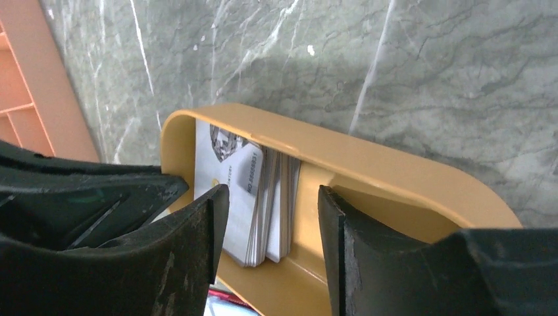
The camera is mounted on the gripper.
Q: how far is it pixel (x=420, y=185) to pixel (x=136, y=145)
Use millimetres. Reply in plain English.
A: distance from pixel (x=420, y=185) to pixel (x=136, y=145) is roughly 277 mm
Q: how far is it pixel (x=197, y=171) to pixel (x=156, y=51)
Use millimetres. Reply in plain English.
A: distance from pixel (x=197, y=171) to pixel (x=156, y=51) is roughly 111 mm
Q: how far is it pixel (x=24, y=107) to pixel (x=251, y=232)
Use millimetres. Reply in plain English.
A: distance from pixel (x=24, y=107) to pixel (x=251, y=232) is roughly 339 mm
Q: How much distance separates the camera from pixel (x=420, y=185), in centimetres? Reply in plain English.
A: From the viewpoint of this photo, pixel (x=420, y=185) is 9.8 cm away.
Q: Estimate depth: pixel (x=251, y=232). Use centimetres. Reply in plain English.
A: Seen from the camera, pixel (x=251, y=232) lies at a depth of 16.5 cm.
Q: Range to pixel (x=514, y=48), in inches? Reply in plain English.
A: The z-distance from the camera to pixel (x=514, y=48) is 3.9 in.
